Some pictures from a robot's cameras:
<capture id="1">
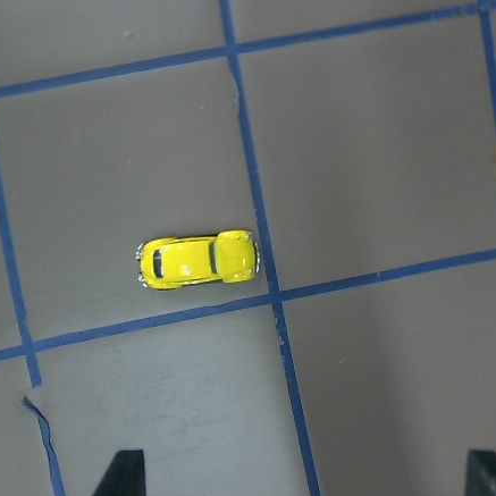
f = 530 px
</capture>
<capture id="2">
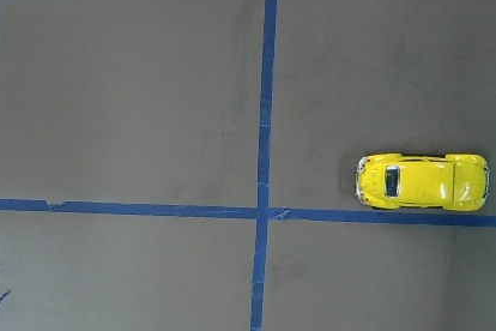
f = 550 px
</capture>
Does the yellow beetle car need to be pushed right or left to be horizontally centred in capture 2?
left
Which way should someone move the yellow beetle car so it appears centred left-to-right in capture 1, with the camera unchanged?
right
